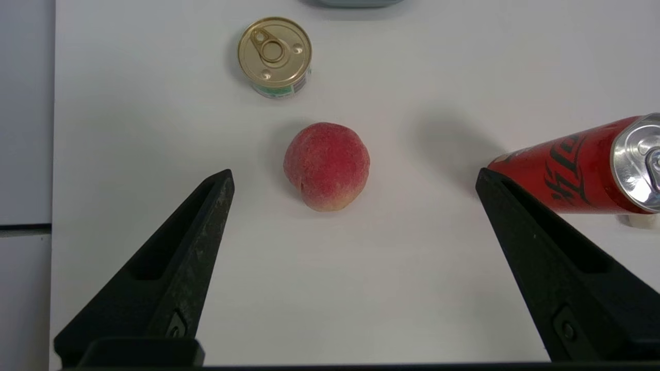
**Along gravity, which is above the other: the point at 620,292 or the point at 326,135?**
the point at 620,292

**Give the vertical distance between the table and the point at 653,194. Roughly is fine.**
0.15 m

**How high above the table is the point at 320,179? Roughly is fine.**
0.07 m

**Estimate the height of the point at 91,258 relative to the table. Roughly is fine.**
0.00 m

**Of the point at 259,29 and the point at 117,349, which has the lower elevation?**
the point at 259,29

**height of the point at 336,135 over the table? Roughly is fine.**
0.07 m

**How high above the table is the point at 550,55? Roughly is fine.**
0.00 m

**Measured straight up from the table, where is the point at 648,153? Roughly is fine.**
0.15 m

